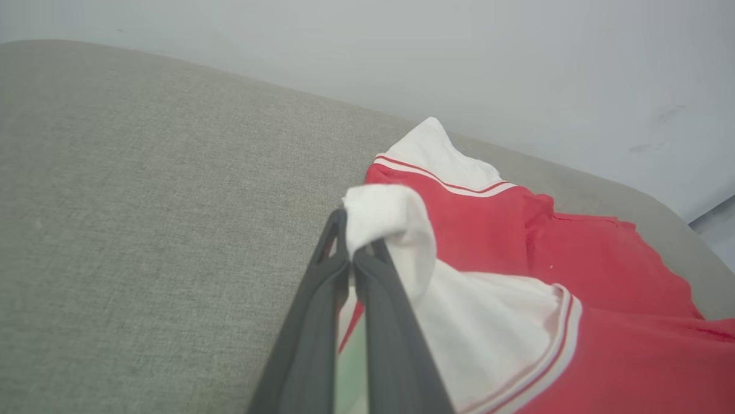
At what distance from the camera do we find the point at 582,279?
0.945ft

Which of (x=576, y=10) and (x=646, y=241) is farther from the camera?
(x=576, y=10)

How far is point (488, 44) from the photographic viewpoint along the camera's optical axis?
1.707 feet

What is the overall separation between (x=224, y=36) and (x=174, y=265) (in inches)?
18.67

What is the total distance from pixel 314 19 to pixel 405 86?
204 mm

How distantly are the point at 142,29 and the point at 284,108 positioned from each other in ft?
1.245

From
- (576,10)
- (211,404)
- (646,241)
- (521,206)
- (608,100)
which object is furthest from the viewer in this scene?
(608,100)

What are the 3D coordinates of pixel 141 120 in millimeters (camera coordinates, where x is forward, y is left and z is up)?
(251, 199, 76)

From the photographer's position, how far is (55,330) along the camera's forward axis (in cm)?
14.1

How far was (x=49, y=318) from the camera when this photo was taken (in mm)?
143

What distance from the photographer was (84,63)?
0.289 meters

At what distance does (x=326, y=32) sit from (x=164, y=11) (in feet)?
0.887

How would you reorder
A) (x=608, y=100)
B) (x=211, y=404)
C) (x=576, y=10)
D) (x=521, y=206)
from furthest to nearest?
1. (x=608, y=100)
2. (x=576, y=10)
3. (x=521, y=206)
4. (x=211, y=404)

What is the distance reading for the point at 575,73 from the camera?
56.6 centimetres

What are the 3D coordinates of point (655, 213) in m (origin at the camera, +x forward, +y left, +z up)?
(0.473, -0.471, -0.011)

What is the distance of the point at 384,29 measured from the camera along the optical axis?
19.52 inches

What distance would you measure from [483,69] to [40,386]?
66.3 cm

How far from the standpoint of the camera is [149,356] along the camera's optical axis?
14.8 cm

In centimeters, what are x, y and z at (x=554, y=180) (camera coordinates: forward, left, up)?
(42.1, -26.7, 3.8)

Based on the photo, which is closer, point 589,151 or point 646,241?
point 646,241

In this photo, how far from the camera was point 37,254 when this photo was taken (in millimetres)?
159

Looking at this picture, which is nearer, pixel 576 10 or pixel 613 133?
pixel 576 10

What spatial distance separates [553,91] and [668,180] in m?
0.529
